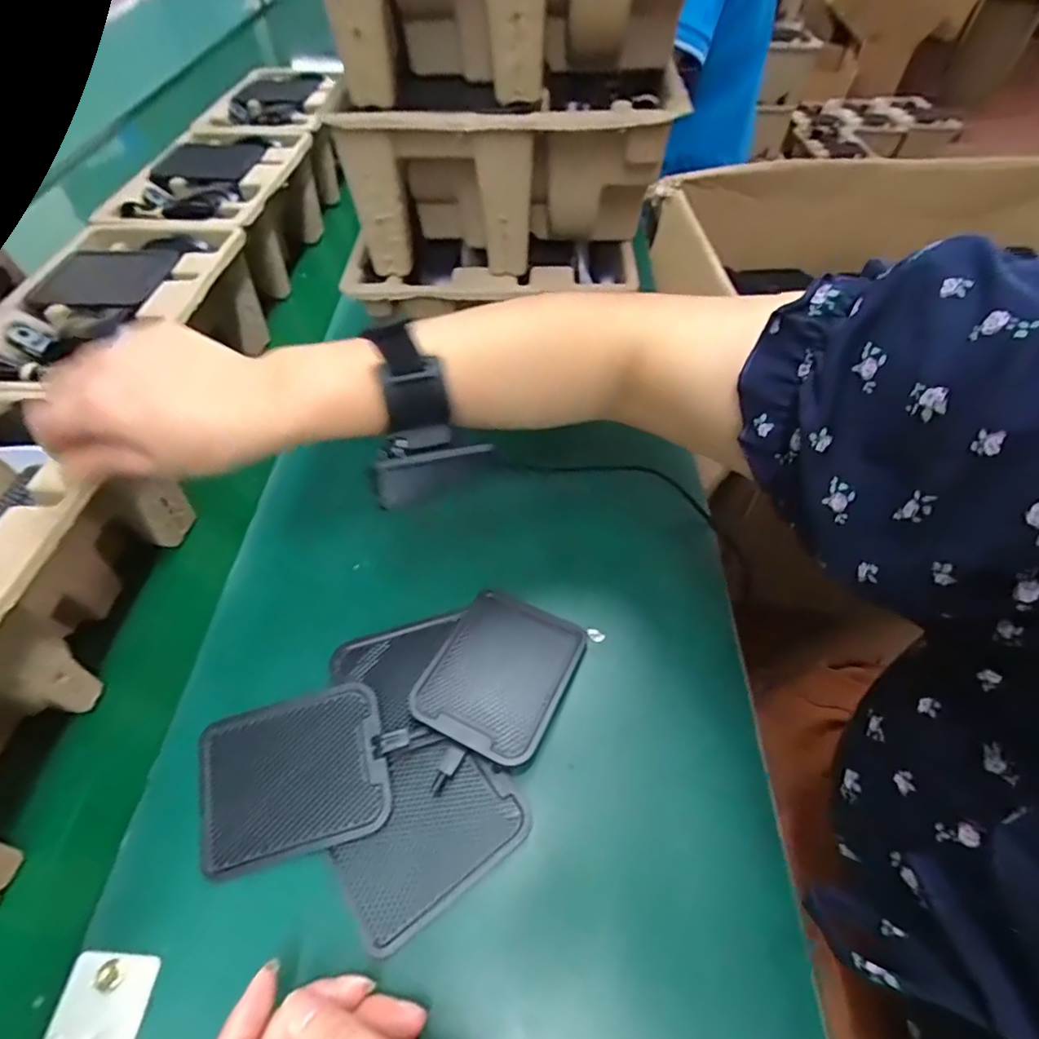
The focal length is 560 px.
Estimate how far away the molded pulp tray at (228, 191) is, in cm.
62.2
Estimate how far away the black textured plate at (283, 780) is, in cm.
30.8
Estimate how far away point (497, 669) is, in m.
0.342
